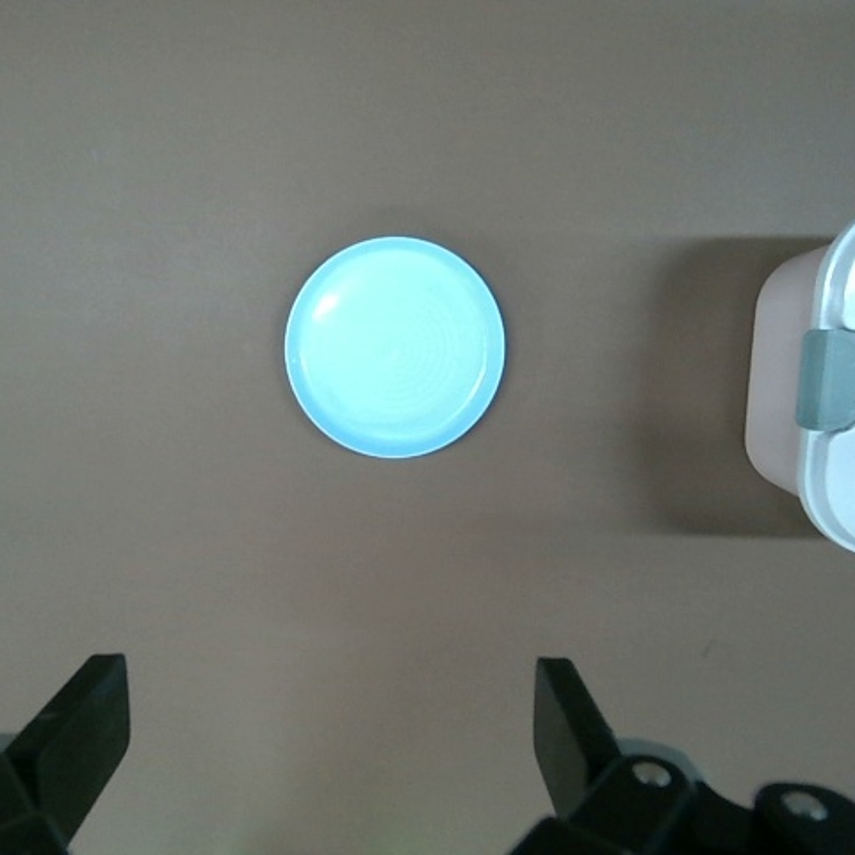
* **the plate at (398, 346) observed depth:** 59.7 cm.
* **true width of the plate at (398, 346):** 18.8 cm.
